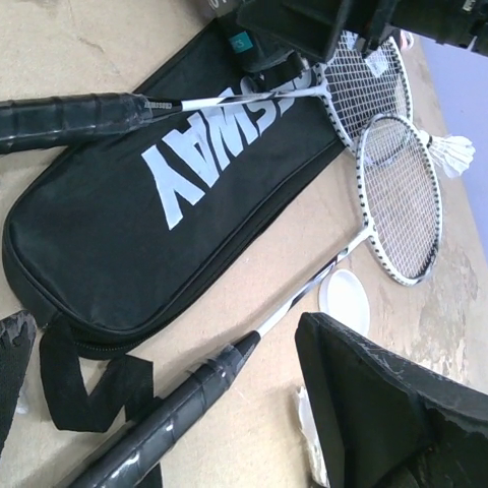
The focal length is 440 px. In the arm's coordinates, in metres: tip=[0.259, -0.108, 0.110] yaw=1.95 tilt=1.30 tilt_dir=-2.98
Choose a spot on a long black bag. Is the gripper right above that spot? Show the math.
Long black bag: at (150, 203)
Where the gripper would land: (78, 351)
Offset right in the image ≈ 0.043 m
Offset up in the image ≈ 0.096 m
Image right, in the arm's axes = (cos(yaw), sin(yaw)) = (cos(1.95), sin(1.95)) = (-0.370, 0.929)
Image up, in the arm's axes = (-sin(yaw), cos(yaw)) = (-0.929, -0.370)
Move = offset right * image right + offset up * image up = 0.043 * (-0.370, 0.929) + 0.096 * (-0.929, -0.370) = (-0.105, 0.004) m
Target = tip + move = (0.259, -0.108) + (-0.105, 0.004) = (0.154, -0.104) m
Distance to move = sqrt((-0.105)^2 + 0.004^2) = 0.105 m
Lined up (within 0.02 m)? 0.105 >= 0.02, so no
